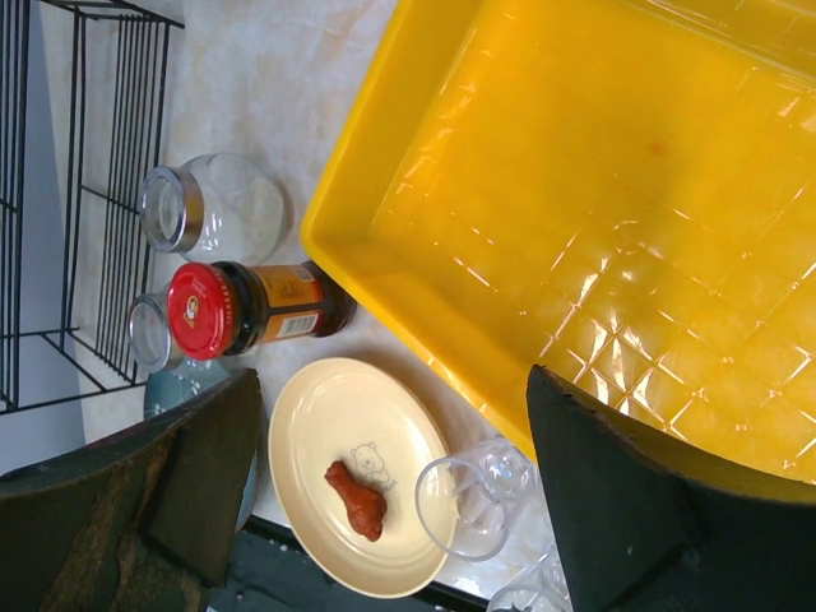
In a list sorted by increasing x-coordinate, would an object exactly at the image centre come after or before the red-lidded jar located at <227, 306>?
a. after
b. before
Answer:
a.
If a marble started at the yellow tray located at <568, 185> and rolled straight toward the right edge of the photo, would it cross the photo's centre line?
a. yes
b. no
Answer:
b.
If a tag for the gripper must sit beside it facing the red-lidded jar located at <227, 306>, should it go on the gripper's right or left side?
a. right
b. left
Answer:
b.
